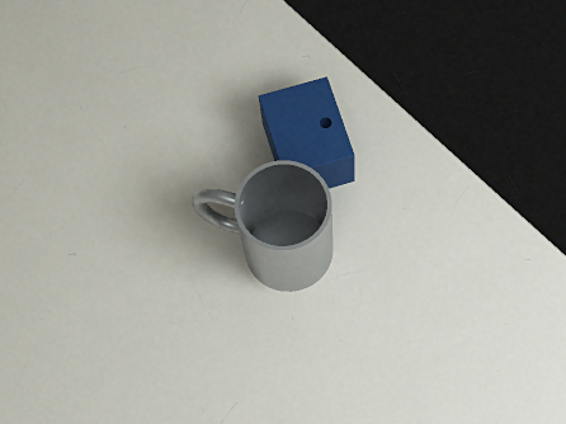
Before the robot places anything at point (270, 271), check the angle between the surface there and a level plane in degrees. 90°
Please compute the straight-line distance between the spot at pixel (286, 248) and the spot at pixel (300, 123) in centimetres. 12.0 centimetres
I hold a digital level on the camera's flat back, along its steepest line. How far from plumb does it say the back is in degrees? 68°
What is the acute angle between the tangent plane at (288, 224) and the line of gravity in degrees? 90°
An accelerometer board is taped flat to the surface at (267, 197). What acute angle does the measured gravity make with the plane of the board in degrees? 0°
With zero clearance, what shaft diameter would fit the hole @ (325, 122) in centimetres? 0.9 centimetres
